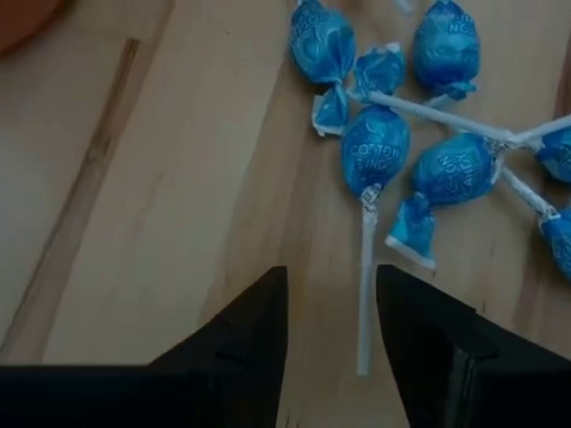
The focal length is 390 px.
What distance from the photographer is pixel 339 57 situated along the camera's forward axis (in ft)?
0.385

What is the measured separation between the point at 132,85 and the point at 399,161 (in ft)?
0.297

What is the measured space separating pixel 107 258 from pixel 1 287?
0.111 ft

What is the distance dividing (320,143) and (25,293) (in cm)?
10.4

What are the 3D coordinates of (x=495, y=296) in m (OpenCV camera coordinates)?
(0.065, 0.025, 0.117)

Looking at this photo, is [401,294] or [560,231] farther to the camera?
[560,231]

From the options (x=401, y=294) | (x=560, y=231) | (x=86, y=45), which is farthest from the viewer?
(x=86, y=45)

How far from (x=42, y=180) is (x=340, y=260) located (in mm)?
99

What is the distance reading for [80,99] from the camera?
0.129 metres

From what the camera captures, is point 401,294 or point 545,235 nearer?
point 401,294

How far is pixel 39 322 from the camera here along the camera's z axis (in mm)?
118

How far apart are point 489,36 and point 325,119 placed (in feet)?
0.215

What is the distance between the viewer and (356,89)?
0.117 m

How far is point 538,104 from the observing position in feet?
0.413

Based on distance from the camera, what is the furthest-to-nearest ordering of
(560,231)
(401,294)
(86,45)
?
(86,45), (560,231), (401,294)

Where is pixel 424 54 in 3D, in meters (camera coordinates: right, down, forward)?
(0.042, -0.048, 0.116)

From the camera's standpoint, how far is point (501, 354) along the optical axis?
58mm

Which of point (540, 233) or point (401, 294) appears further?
point (540, 233)

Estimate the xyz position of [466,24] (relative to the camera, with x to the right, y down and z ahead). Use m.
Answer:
(0.054, -0.057, 0.113)

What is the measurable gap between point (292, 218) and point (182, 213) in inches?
1.36

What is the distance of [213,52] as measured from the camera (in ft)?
0.429

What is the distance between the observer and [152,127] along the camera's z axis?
0.417 ft

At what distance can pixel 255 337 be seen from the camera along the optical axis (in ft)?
0.218
